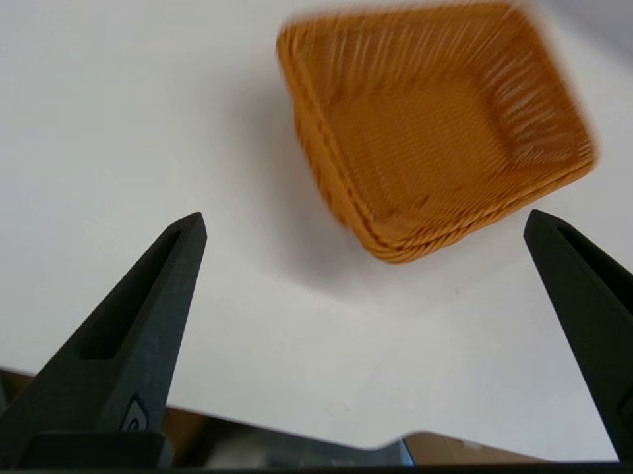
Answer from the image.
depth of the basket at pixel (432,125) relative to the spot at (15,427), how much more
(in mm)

351

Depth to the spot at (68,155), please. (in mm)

295

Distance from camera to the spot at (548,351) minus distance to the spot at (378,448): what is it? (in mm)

90

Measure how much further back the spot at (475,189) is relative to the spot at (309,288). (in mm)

56

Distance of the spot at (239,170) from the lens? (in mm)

337

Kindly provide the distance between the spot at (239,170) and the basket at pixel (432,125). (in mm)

200

